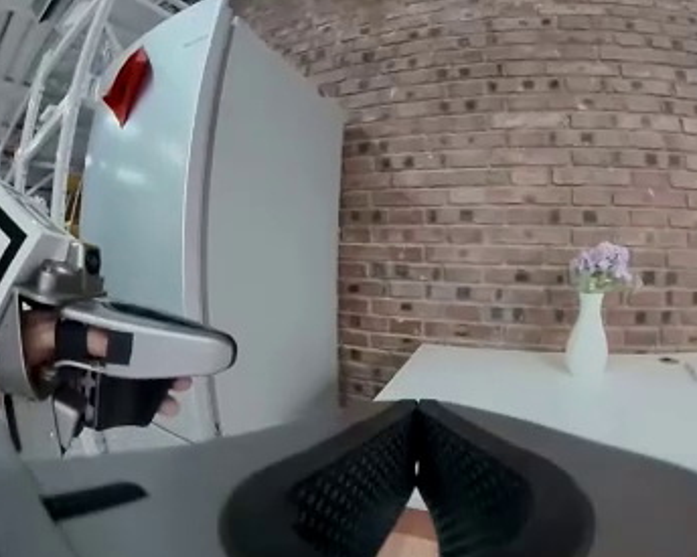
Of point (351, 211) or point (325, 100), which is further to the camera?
point (351, 211)

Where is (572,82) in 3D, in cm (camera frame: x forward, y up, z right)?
(64.4, 59.0, 63.9)

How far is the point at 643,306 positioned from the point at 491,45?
0.944m

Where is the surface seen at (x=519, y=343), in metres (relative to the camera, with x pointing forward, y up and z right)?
(0.798, -0.200, 0.490)

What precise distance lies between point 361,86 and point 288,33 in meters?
0.504

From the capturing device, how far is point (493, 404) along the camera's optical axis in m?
0.536

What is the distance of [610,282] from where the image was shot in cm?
53.0

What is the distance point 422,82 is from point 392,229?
1.651 feet

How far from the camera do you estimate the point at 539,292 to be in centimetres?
75.9

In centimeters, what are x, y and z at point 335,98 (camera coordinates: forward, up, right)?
(101.6, 64.4, -7.0)

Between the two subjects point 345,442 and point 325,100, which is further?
point 325,100

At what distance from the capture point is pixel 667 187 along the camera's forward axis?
547 millimetres

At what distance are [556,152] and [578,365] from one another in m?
0.593

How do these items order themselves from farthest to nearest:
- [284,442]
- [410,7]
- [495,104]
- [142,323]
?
[410,7] > [495,104] > [142,323] > [284,442]

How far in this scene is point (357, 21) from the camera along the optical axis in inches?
37.63

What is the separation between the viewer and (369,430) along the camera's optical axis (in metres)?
0.089

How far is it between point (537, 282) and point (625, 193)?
0.370 m

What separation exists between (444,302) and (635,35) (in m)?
1.084

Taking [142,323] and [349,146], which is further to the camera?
[349,146]

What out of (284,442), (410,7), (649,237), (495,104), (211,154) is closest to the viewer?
(284,442)

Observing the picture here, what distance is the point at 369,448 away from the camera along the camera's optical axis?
8.3 cm

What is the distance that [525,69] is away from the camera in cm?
70.6

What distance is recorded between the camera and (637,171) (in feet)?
1.928
